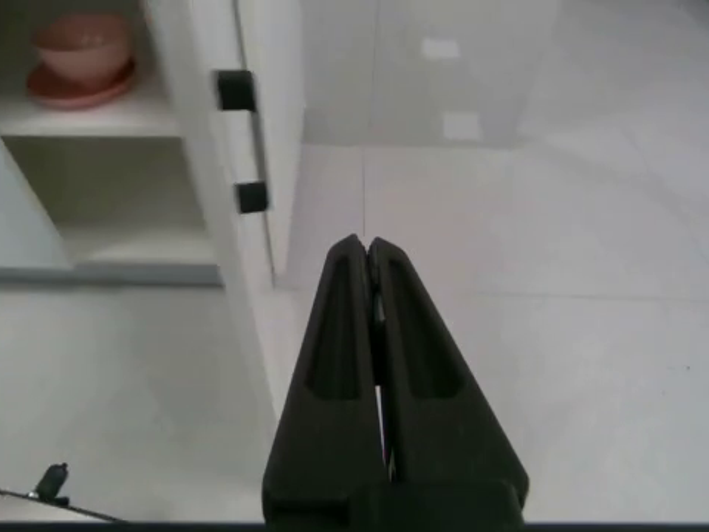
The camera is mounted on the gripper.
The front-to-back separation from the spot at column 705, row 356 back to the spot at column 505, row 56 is 277 mm.
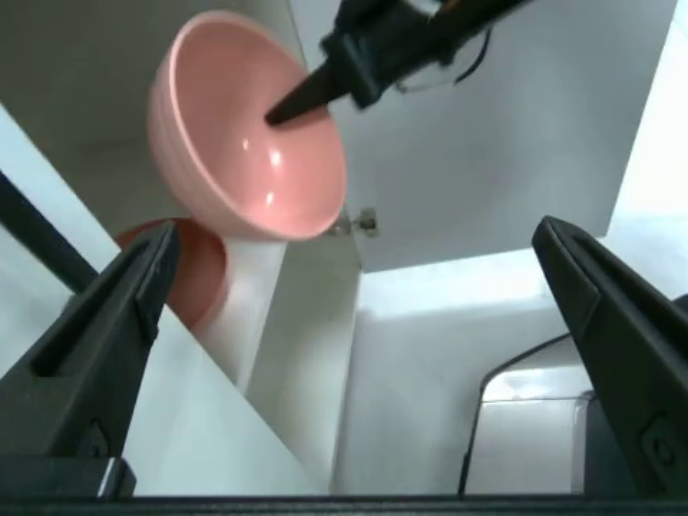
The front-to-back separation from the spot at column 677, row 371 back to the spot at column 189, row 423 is 91 mm.
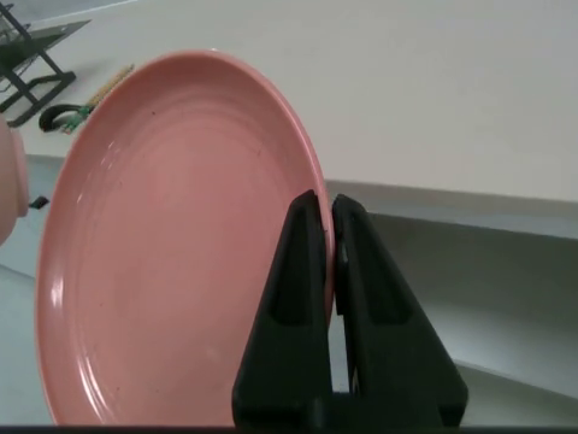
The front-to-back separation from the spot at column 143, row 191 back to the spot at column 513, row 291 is 272 mm.
